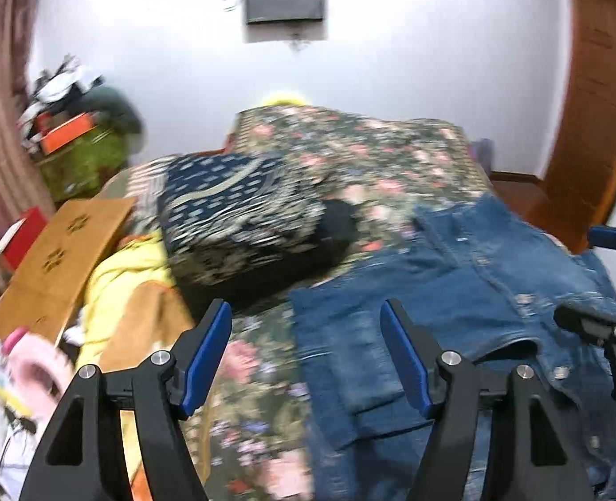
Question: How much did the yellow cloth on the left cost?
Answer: I can't tell its price from a photo.

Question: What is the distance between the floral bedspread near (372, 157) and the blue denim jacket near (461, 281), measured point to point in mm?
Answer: About 448 mm.

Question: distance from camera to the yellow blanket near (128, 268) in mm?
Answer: About 357 mm.

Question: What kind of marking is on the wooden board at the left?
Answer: Dark flower-like shapes

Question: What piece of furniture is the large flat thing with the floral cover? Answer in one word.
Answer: Bed

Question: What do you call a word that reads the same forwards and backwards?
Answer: It is called a palindrome.

